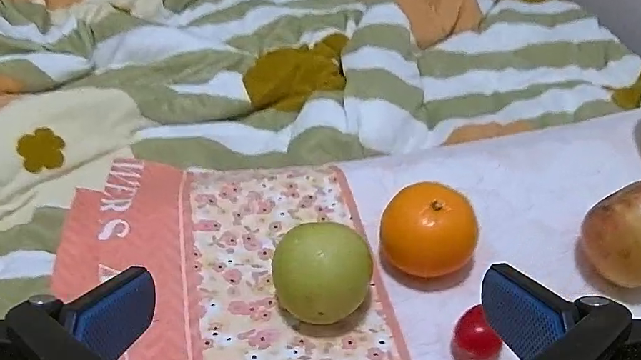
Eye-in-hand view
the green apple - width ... 5.4 centimetres.
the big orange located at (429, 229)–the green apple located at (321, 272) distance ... 6.7 centimetres.
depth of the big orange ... 29.1 centimetres.
